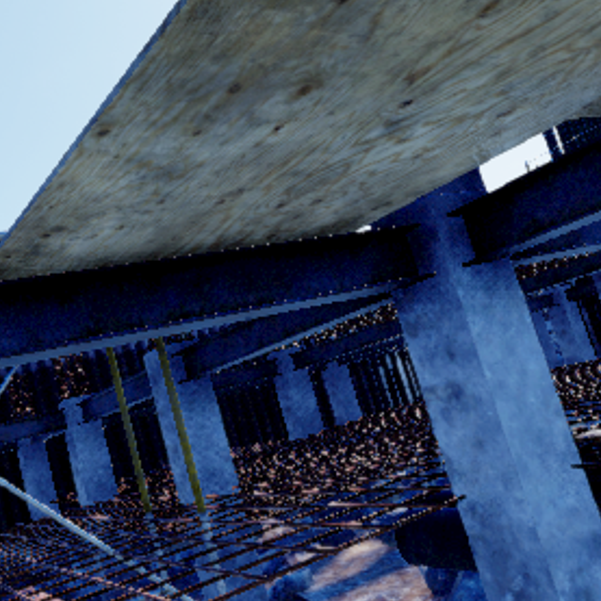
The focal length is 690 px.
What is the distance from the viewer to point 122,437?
22996 millimetres

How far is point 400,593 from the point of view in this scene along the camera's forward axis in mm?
10809

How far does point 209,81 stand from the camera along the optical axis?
1.94m

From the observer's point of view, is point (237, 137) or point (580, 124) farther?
point (580, 124)

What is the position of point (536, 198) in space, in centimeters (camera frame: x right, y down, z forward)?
(143, -63, 450)

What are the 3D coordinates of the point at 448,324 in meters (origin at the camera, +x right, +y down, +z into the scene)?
(0.97, 0.16, 4.87)

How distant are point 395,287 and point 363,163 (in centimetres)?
186

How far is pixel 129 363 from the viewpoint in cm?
2390

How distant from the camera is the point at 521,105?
119 inches

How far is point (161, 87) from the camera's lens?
6.21ft

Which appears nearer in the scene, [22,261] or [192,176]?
[192,176]

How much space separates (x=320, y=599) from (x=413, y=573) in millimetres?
1597

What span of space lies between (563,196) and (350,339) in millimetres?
9902

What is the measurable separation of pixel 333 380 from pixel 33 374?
9767mm

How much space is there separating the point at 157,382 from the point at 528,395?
5.47m

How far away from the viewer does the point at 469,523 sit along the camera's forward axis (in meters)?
5.00

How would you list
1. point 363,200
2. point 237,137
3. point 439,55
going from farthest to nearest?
point 363,200
point 237,137
point 439,55

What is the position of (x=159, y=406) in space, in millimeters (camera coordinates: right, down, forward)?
(-1929, 1421, 9150)

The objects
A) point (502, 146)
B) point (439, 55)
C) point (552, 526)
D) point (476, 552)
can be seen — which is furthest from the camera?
point (476, 552)

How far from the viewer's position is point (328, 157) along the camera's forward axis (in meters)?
2.93

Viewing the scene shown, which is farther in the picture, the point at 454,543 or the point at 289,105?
the point at 454,543

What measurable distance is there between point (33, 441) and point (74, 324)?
14693mm

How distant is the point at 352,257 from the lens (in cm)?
472
